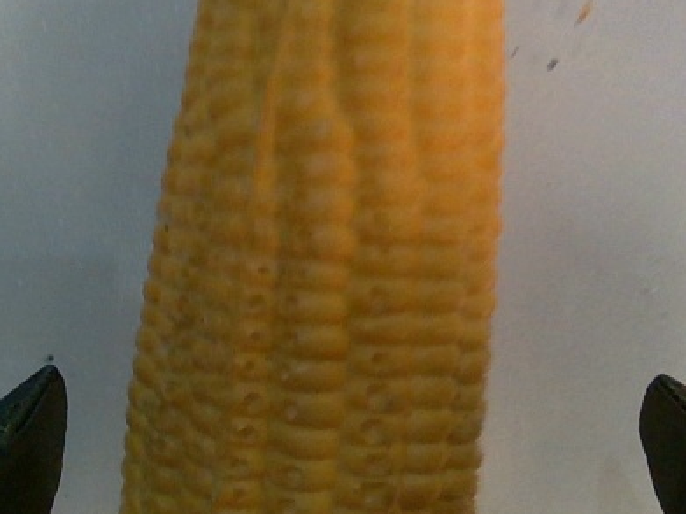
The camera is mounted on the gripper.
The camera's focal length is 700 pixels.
The depth of the point at (564, 64) is 12.3 cm.
In camera coordinates, the corn at (321, 251) has a depth of 7.6 cm.
The corn at (321, 251) and the point at (311, 430) sit about 2.0 cm from each other.
The photo places the point at (453, 190) at a depth of 7.9 cm.
The depth of the point at (179, 437) is 8.3 cm.
From the lens, the point at (234, 462) is about 7.9 cm away.
